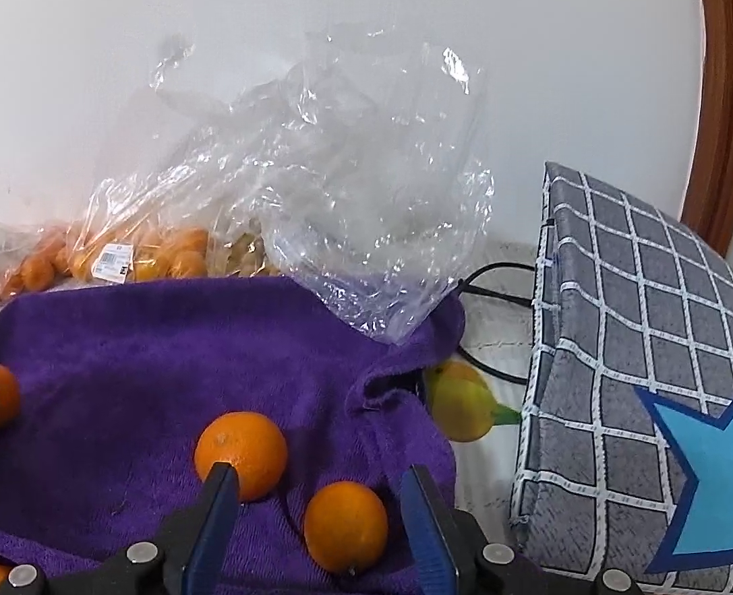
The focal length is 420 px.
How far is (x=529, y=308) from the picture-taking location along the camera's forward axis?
306 millimetres

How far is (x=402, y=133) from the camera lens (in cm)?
23.6

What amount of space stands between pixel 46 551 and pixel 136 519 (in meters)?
0.053

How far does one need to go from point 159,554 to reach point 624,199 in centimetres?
39.3

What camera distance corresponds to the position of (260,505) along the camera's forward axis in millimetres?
156

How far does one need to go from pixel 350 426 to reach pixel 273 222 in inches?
6.34

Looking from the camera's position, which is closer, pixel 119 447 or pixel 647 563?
pixel 647 563

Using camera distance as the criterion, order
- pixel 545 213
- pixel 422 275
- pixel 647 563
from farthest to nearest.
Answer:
1. pixel 545 213
2. pixel 422 275
3. pixel 647 563

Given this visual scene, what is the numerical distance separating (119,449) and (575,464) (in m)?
0.228

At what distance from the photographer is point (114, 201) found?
14.52 inches

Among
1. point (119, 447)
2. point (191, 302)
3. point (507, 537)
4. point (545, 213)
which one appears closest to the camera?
point (507, 537)

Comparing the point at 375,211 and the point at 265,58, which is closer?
the point at 375,211

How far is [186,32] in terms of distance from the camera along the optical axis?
12.93 inches

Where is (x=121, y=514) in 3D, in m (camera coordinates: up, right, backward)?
(-0.097, -0.112, -0.147)

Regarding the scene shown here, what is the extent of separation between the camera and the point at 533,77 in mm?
357

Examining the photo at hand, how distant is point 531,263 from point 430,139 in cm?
22.2

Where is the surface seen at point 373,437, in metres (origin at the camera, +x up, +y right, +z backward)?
(-0.063, 0.004, -0.181)

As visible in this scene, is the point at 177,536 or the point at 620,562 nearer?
the point at 177,536

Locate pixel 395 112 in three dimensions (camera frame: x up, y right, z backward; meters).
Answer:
(0.109, 0.019, -0.226)

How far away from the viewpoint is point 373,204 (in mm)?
282

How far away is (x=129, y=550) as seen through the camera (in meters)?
0.062

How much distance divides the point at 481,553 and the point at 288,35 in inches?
16.51

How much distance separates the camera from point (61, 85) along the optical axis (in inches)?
13.22
